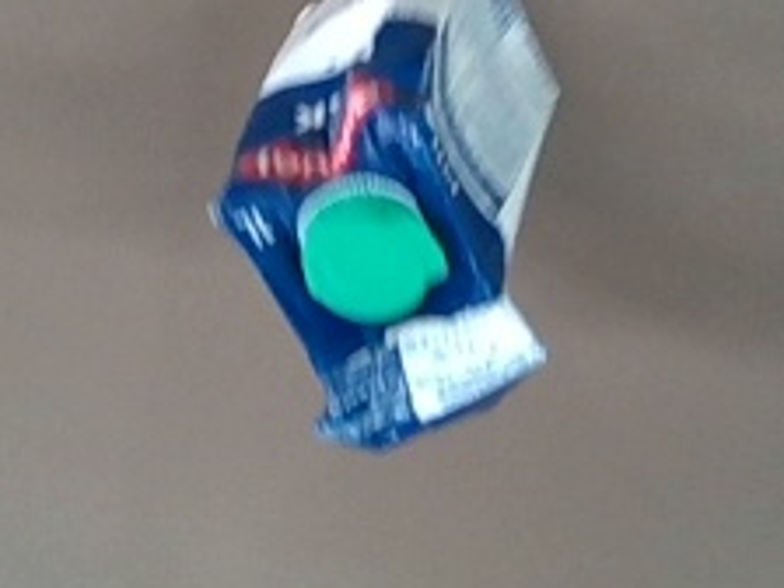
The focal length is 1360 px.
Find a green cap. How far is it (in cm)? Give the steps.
Position in the image: (376, 260)
Edge pixels: (327, 187), (403, 316)
Size in pixels = sqrt((403 - 327)^2 + (316 - 187)^2) = 150 px
Physical size: about 3.6 cm
Distance = focal length * physical size / size in pixels = 1360 * 3.6 / 150 = 32.6 cm
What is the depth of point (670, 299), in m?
0.537
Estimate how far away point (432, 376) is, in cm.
33.1
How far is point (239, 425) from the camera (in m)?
0.581
